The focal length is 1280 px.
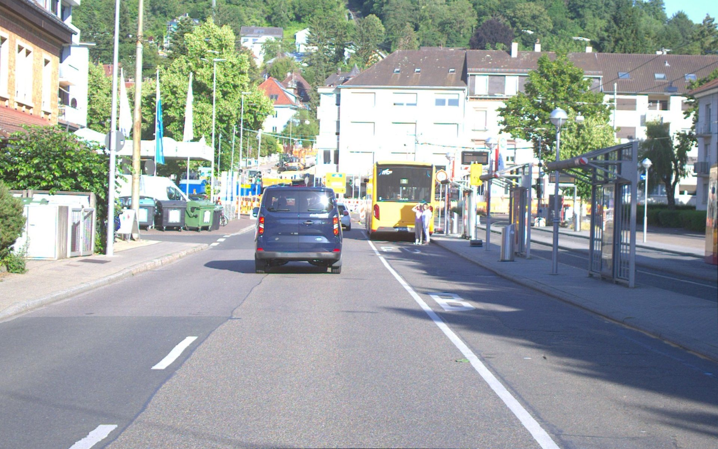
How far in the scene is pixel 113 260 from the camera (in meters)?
31.0

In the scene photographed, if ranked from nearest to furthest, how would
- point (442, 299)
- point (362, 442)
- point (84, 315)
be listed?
1. point (362, 442)
2. point (84, 315)
3. point (442, 299)

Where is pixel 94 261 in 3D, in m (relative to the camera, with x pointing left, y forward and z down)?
(5.94, 29.11, 0.94)

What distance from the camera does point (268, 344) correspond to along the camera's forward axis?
47.3 ft

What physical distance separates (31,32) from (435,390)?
1354 inches

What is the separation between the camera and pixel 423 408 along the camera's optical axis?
974 centimetres

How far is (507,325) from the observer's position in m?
17.1

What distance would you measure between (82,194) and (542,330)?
19921 millimetres

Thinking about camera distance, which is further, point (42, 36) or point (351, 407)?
point (42, 36)

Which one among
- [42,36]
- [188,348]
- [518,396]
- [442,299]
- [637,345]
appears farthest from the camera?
[42,36]

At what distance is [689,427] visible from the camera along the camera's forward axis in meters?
9.30

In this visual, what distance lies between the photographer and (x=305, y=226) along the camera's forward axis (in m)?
28.0

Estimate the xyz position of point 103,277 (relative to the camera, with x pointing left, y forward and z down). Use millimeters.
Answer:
(5001, 25319, 1135)

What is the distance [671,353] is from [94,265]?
1658 centimetres

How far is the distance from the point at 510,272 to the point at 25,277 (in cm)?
1217

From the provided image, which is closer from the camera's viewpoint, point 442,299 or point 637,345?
point 637,345

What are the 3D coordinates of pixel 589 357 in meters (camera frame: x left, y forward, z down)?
(-2.49, 13.67, 1.46)

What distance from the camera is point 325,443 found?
331 inches

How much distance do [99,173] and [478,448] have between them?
27200mm

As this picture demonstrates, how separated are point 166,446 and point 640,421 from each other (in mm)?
3573

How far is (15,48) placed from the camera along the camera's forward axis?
40.8 m

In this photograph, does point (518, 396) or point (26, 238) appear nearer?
point (518, 396)

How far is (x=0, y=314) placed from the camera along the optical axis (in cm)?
1778
